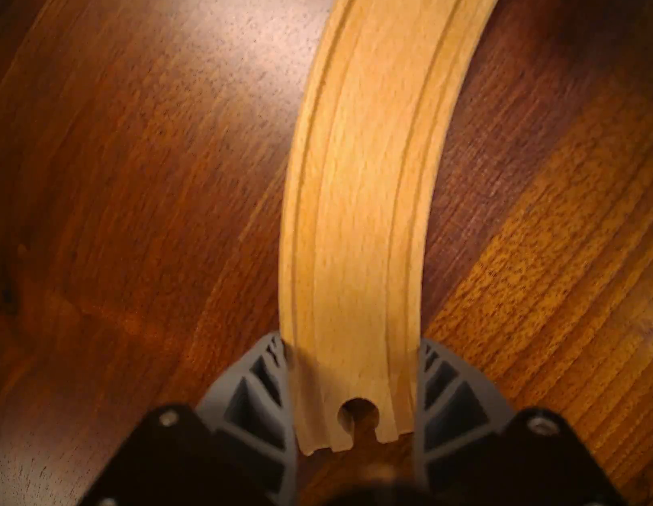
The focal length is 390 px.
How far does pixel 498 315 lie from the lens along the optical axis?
11.8cm

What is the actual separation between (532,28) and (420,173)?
0.058 meters

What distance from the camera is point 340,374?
11.3cm

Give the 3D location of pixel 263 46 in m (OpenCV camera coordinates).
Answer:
(-0.019, -0.061, 0.111)

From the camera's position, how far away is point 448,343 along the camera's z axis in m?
0.121

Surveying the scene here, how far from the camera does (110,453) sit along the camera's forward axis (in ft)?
0.452

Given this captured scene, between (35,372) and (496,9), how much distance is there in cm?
19.9

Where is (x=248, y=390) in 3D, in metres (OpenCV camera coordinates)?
(-0.019, 0.033, 0.093)

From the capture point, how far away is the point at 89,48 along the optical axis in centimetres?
11.5

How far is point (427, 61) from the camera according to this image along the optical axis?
98mm

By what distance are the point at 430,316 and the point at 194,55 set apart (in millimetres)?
108

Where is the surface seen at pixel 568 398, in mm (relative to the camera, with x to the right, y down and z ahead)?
(81, 50, 121)

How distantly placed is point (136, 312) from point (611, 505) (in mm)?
133

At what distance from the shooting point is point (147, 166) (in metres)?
0.119

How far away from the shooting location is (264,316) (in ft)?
0.407

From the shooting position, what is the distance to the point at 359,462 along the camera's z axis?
0.130m

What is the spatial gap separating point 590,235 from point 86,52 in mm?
170
